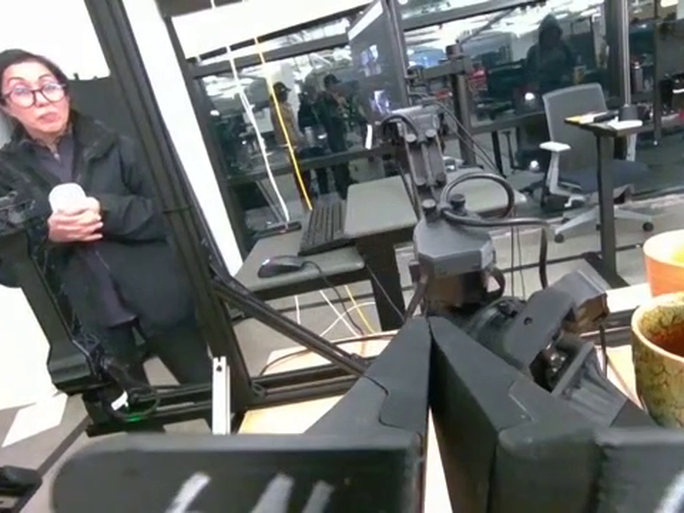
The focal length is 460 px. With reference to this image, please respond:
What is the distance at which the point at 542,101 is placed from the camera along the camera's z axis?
3443 mm

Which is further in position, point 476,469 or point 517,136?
point 517,136

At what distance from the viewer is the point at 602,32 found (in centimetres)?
324.9

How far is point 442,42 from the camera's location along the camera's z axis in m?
3.435

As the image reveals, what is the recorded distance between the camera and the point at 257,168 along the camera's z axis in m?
3.717

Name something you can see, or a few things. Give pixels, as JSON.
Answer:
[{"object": "person", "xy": [66, 214]}]

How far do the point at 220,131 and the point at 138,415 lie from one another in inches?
124.44

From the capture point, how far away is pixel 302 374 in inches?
33.19

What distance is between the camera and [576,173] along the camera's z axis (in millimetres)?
3109

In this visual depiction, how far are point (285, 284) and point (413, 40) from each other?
2.921 metres

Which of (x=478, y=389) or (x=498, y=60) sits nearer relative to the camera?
(x=478, y=389)

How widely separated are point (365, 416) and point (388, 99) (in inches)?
48.37

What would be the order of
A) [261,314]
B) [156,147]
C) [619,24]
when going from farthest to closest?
[619,24] > [261,314] > [156,147]

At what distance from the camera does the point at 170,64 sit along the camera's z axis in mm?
3498

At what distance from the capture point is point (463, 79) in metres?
1.436

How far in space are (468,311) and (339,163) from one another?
330.7cm

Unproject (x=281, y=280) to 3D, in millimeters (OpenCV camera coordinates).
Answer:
(-152, 61, 1214)

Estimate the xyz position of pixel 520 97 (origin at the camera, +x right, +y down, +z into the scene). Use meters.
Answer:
(1.402, -1.244, 3.488)
